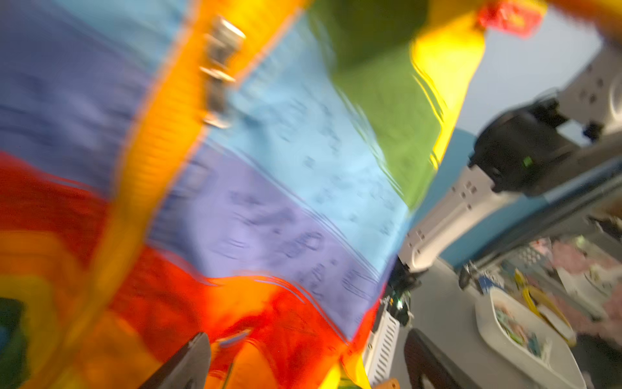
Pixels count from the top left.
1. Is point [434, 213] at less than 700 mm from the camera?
Yep.
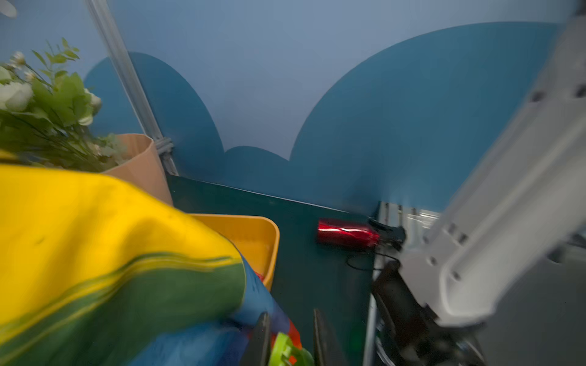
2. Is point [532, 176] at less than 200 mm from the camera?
Yep.
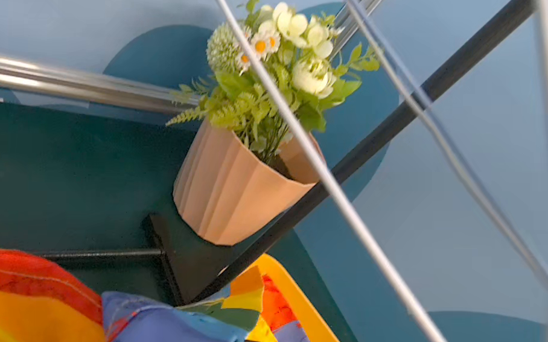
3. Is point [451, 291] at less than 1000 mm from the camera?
Yep.
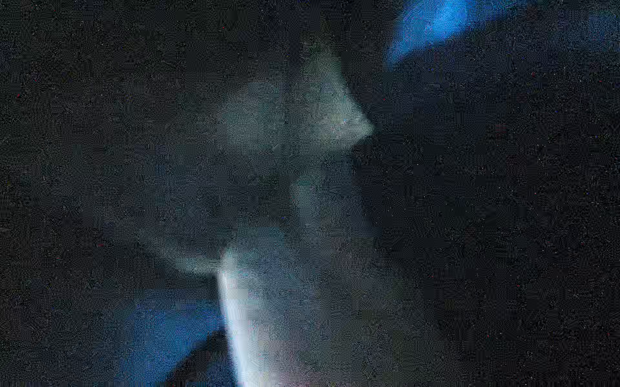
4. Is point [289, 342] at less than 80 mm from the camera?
Yep.
